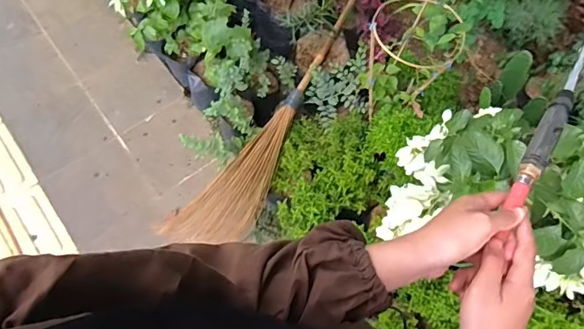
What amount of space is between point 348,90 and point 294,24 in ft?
0.903

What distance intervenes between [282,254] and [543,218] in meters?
0.849

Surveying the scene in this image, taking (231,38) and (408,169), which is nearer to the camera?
(408,169)

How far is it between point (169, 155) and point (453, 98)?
1.040 meters

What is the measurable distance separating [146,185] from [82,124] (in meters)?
0.379

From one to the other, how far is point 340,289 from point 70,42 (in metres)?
1.949

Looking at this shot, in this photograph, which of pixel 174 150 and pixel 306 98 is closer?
pixel 306 98

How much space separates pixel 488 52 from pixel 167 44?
4.236 ft

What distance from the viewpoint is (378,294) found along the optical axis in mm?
391

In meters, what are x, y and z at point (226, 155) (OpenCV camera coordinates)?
(-0.200, -0.028, 1.365)

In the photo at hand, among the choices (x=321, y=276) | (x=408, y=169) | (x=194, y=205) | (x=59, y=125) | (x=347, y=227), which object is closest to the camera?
(x=321, y=276)

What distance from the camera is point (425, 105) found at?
129.2 cm

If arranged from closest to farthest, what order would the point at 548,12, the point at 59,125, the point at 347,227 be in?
1. the point at 347,227
2. the point at 548,12
3. the point at 59,125

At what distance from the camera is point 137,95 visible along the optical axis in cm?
179.6

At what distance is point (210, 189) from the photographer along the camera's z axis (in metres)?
1.372

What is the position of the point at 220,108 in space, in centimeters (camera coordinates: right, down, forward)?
(-21.9, -17.1, 135.8)

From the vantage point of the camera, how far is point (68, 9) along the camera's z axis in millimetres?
1965

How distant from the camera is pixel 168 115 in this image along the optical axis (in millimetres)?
1757

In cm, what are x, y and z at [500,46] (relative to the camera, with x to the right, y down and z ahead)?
(86.7, -48.9, 181.5)

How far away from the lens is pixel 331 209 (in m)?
1.372

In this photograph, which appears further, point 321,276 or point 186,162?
point 186,162

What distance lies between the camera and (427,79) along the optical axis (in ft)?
3.921

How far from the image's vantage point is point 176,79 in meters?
1.814
